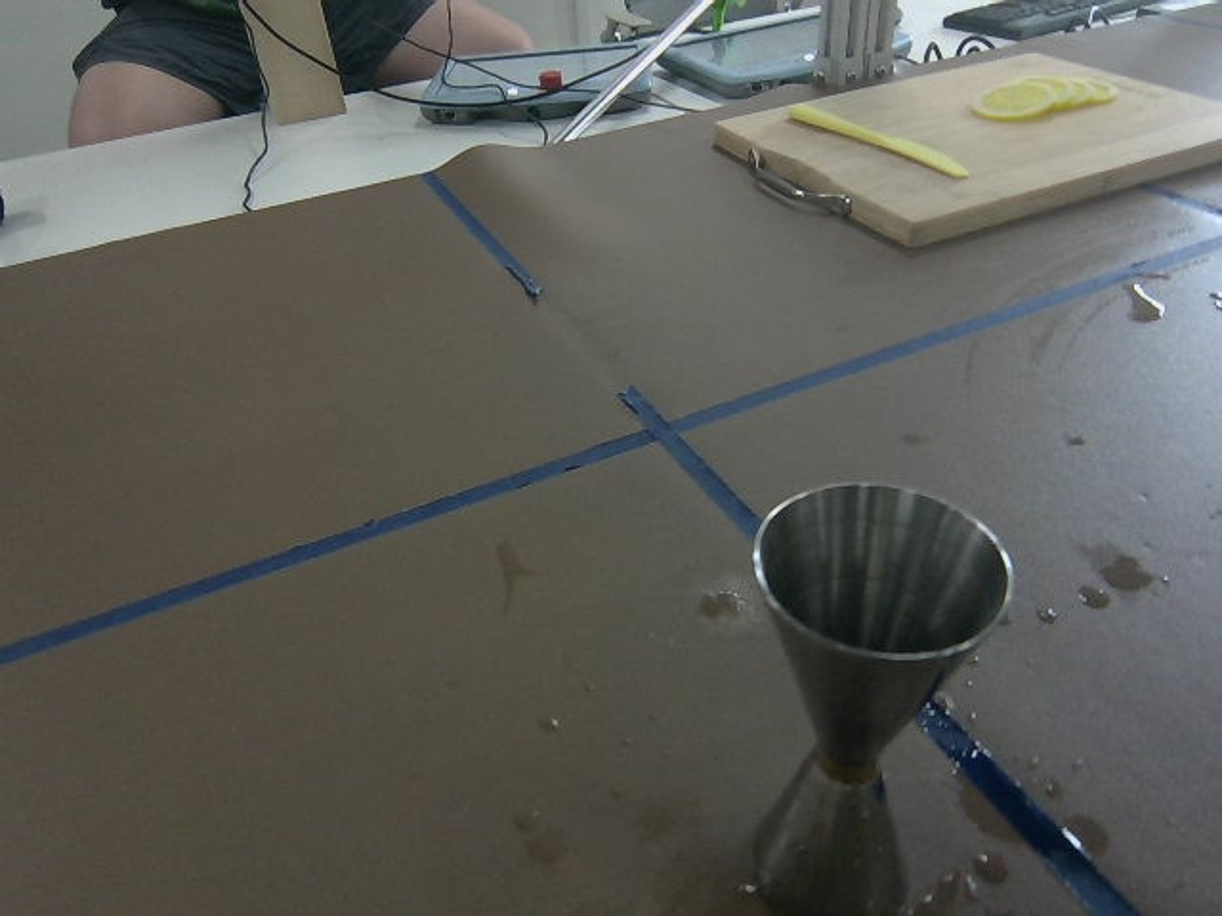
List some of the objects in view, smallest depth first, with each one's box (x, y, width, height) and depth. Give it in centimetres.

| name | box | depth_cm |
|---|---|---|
| metal jigger | [754, 485, 258, 431] | 18.7 |
| wooden cutting board | [716, 53, 506, 193] | 60.6 |
| lemon slice | [972, 80, 86, 40] | 65.7 |
| lemon slice | [1058, 76, 34, 33] | 65.7 |
| lemon slice | [1081, 76, 38, 27] | 66.6 |
| yellow plastic knife | [789, 103, 181, 74] | 66.9 |

